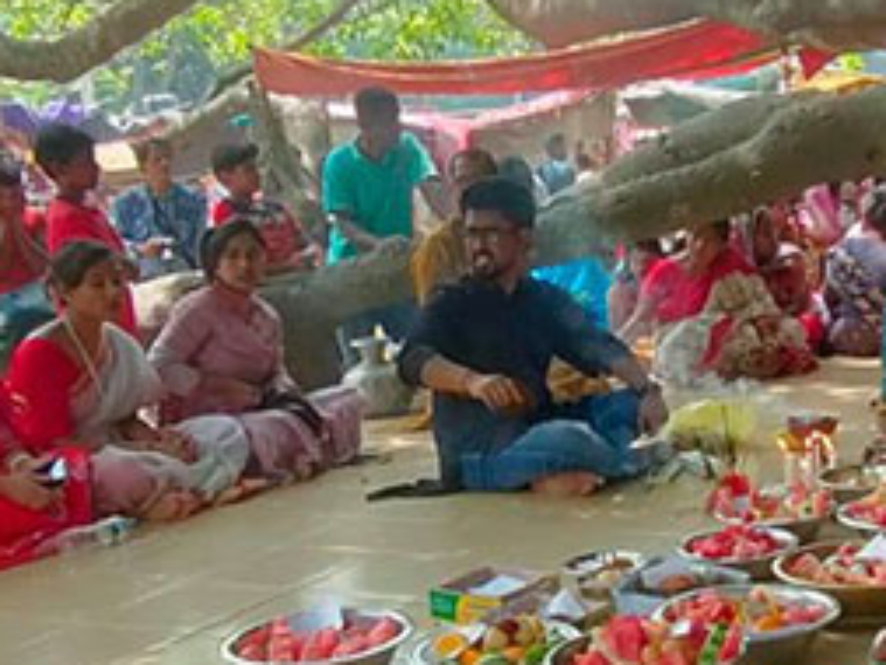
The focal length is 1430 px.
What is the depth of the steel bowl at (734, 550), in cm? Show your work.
Endpoints: (686, 539), (784, 555)
Actual size ~ 25.7 cm
Apparent size = sqrt((784 - 686)**2 + (555 - 539)**2) = 99 px
Distance = focal length * actual size / apparent size = 1430 * 25.7 / 99 = 371.2 cm
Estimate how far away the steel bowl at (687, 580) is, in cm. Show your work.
Endpoints: (613, 608), (743, 573)
Actual size ~ 33.7 cm
Apparent size = sqrt((743 - 613)**2 + (608 - 573)**2) = 135 px
Distance = focal length * actual size / apparent size = 1430 * 33.7 / 135 = 357.0 cm
